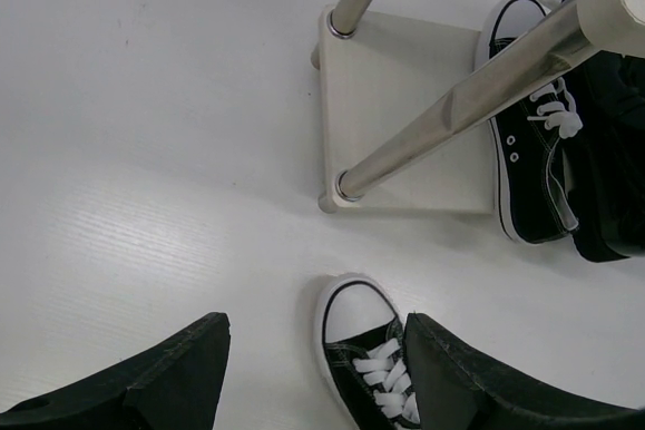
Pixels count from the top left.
**Question:** Determine if the silver leg seen at x=555, y=47 is positioned left of the end effector. (Y/N)
**Answer:** N

**Question:** Quick one: lateral offset from the jaws to the sneaker seen at x=359, y=325 (m)?
**Answer:** Right 0.030 m

**Question:** Determine the axial distance between the fingertips and the silver leg seen at x=555, y=47. Report lengths in m.
**Answer:** 0.091 m

